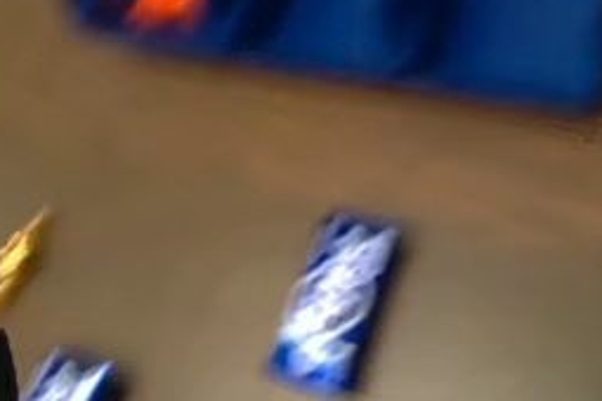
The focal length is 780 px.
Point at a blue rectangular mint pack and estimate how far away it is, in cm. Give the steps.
Position in the image: (338, 293)
Opposite edges: (307, 387), (364, 217)
Apparent span = sqrt((364 - 307)^2 + (387 - 217)^2) = 179 px
Real span: about 7.7 cm
Depth = focal length * real span / apparent span = 780 * 7.7 / 179 = 33.6 cm
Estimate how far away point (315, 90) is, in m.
0.430
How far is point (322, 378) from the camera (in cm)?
32.6
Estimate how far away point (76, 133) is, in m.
0.461
